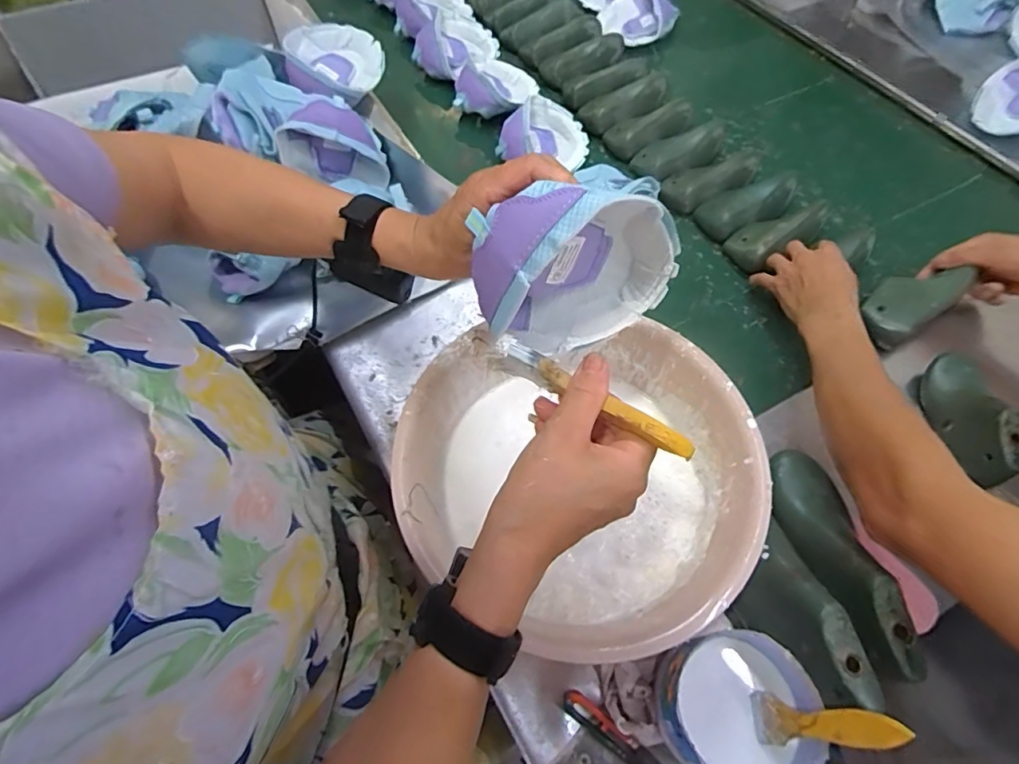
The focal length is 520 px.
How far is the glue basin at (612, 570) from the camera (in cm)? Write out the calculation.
Endpoints: (391, 491), (770, 491)
Actual size ≈ 34.3 cm
Apparent size = 770 − 391 = 379 px
Depth = focal length × actual size / apparent size = 520 × 34.3 / 379 = 47.1 cm
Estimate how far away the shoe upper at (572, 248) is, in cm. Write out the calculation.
Endpoints: (476, 292), (675, 225)
Actual size ≈ 14.7 cm
Apparent size = √((675 − 476)² + (292 − 225)²) = 210 px
Depth = focal length × actual size / apparent size = 520 × 14.7 / 210 = 36.4 cm
